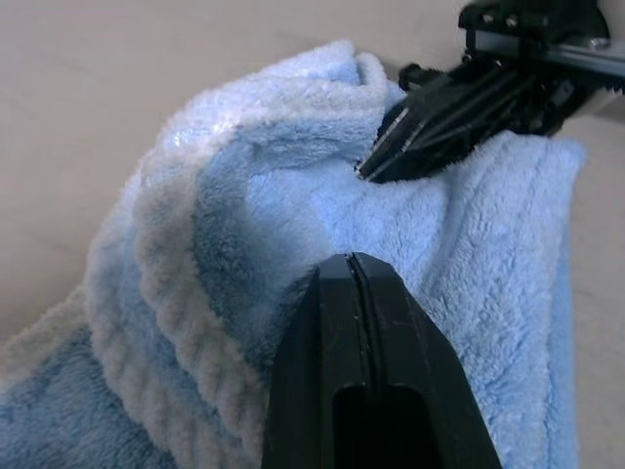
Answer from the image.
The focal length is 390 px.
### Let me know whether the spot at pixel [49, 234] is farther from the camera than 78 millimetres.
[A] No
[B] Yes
[B] Yes

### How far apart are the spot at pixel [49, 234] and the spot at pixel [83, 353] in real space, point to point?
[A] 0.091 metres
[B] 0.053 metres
[B] 0.053 metres

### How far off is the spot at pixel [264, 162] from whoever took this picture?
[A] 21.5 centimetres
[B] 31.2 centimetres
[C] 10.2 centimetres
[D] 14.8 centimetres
[C] 10.2 centimetres

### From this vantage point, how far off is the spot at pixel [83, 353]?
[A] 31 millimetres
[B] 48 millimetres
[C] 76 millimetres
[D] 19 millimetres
[C] 76 millimetres

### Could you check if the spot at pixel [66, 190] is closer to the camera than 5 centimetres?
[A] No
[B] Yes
[A] No

